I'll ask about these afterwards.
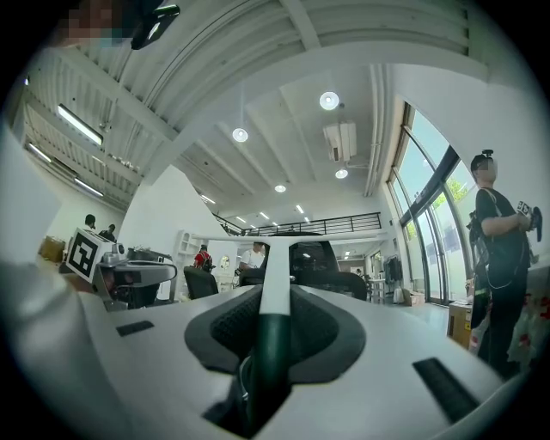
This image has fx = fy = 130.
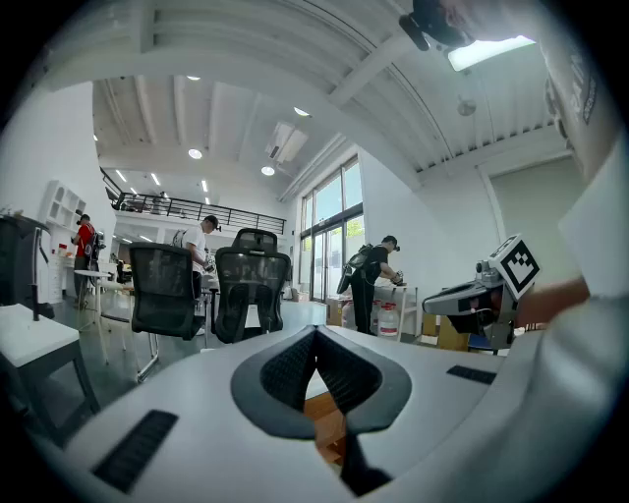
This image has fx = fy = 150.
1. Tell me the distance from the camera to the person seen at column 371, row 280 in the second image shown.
182 centimetres
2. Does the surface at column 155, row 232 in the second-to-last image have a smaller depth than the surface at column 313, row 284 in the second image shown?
yep
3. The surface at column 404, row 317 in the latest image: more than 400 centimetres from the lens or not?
nope
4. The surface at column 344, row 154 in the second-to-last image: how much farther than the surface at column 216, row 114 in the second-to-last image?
309 centimetres
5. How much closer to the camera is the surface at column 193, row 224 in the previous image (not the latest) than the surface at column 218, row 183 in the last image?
146 centimetres
